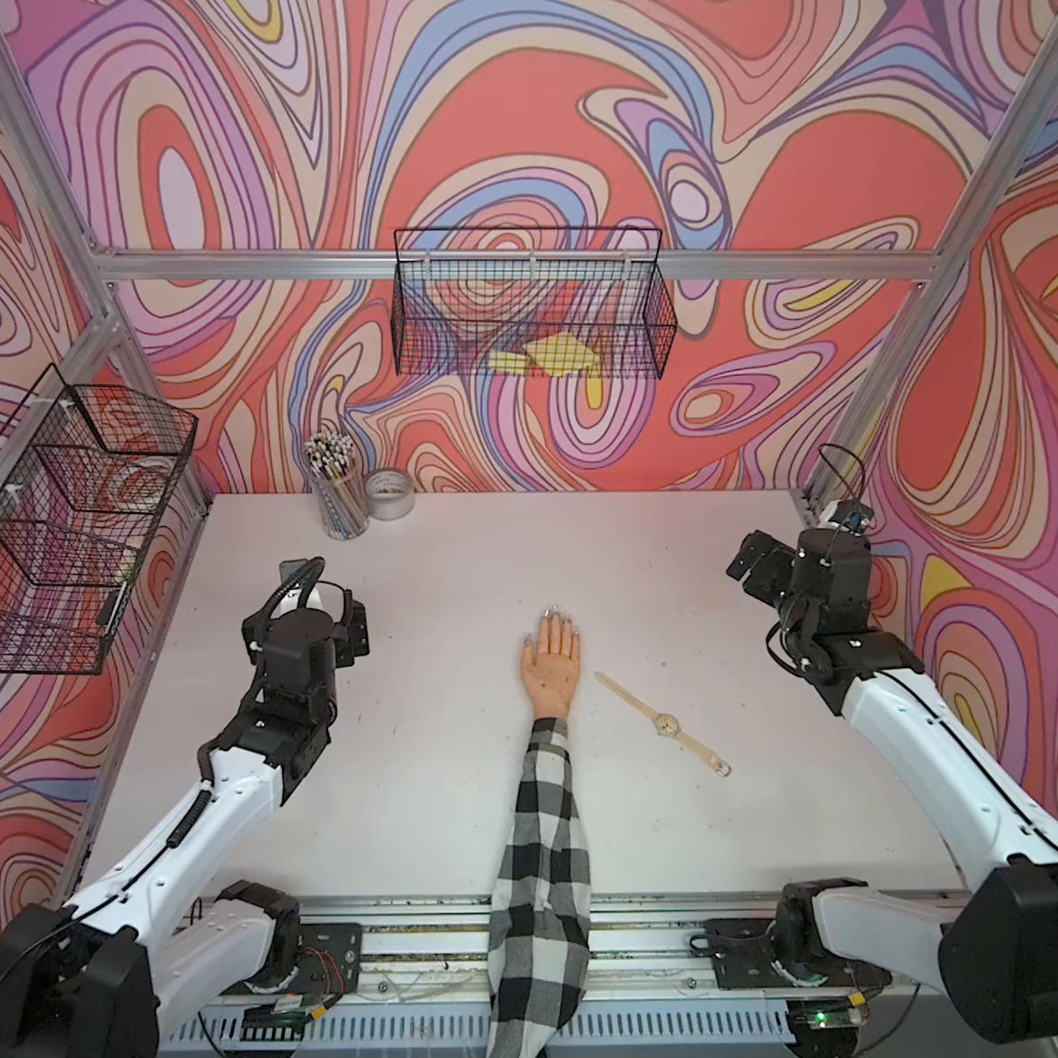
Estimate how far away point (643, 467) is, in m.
1.233
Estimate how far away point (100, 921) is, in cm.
42.1
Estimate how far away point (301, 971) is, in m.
0.735
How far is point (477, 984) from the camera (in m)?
0.738
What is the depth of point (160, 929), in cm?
43.8
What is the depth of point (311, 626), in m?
0.633
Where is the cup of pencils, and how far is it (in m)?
(337, 471), 1.041 m
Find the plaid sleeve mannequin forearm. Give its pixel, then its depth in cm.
(540, 910), 74.6 cm
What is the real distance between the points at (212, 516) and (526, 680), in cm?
68.1
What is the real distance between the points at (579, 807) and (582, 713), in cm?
13.5
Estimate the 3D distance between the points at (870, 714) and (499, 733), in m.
0.496
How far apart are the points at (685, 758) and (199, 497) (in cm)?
97.2
